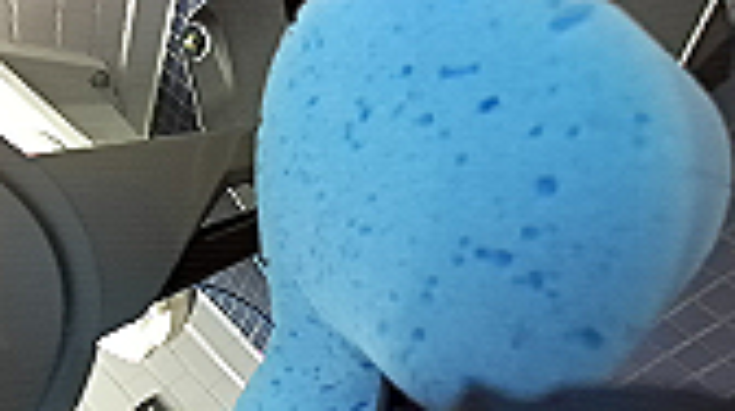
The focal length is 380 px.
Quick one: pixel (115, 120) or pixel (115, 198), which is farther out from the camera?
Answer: pixel (115, 120)
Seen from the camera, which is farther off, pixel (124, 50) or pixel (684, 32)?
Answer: pixel (124, 50)
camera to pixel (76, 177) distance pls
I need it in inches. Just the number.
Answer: 5.3
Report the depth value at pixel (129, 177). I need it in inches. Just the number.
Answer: 5.9
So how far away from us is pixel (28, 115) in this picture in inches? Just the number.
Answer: 27.7
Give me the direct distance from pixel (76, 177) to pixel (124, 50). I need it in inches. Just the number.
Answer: 37.9
